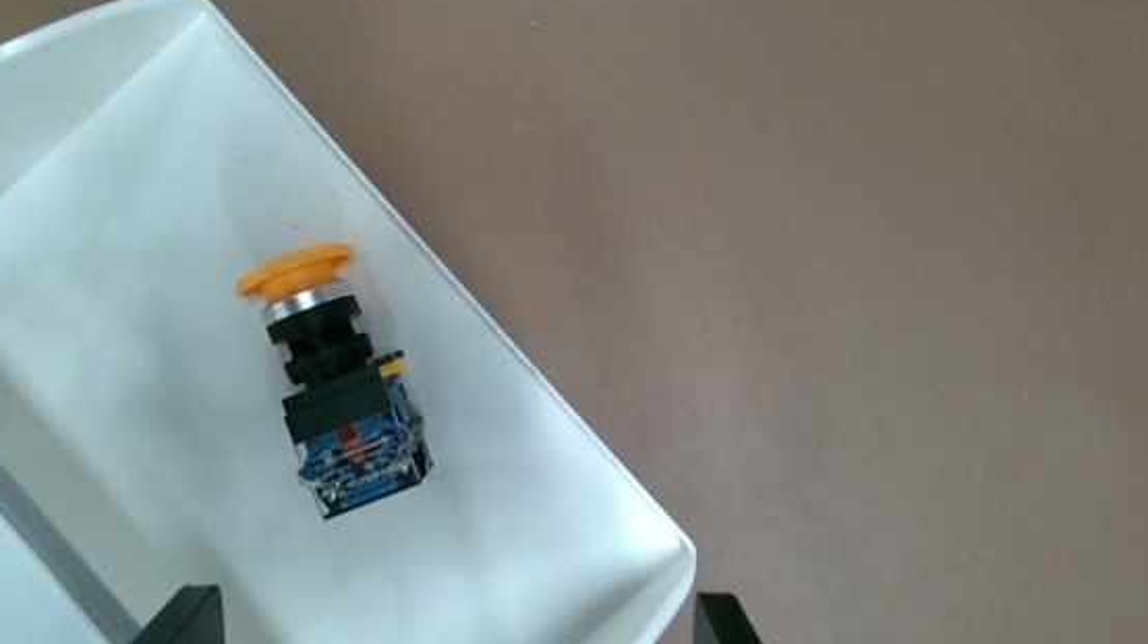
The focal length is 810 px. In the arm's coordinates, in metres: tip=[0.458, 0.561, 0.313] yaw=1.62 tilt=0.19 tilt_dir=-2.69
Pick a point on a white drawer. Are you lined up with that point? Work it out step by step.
White drawer: at (535, 442)
Going straight down, the gripper lands at: (507, 517)
Gap right in the picture ≈ 0.010 m
Gap up in the picture ≈ 0.026 m
Picture right, in the arm's axes = (cos(yaw), sin(yaw)) = (cos(1.62), sin(1.62)) = (-0.049, 0.999)
Picture up, in the arm's axes = (-sin(yaw), cos(yaw)) = (-0.999, -0.049)
Move = gap right × picture right + gap up × picture up = 0.010 × (-0.049, 0.999) + 0.026 × (-0.999, -0.049) = (-0.026, 0.009) m
Target = tip + move = (0.458, 0.561) + (-0.026, 0.009) = (0.432, 0.570) m
Length of the move = √((-0.026)² + 0.009²) = 0.028 m
Lined up (within 0.02 m)? 0.028 ≥ 0.02, so no
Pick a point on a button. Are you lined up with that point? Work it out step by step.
Button: at (334, 390)
Going straight down, the gripper lands at: (507, 517)
Gap right in the picture ≈ -0.051 m
Gap up in the picture ≈ 0.044 m
Picture right, in the arm's axes = (cos(yaw), sin(yaw)) = (cos(1.62), sin(1.62)) = (-0.049, 0.999)
Picture up, in the arm's axes = (-sin(yaw), cos(yaw)) = (-0.999, -0.049)
Move = gap right × picture right + gap up × picture up = -0.051 × (-0.049, 0.999) + 0.044 × (-0.999, -0.049) = (-0.041, -0.053) m
Target = tip + move = (0.458, 0.561) + (-0.041, -0.053) = (0.417, 0.508) m
Length of the move = √((-0.041)² + (-0.053)²) = 0.067 m
Lined up (within 0.02 m)? 0.067 ≥ 0.02, so no
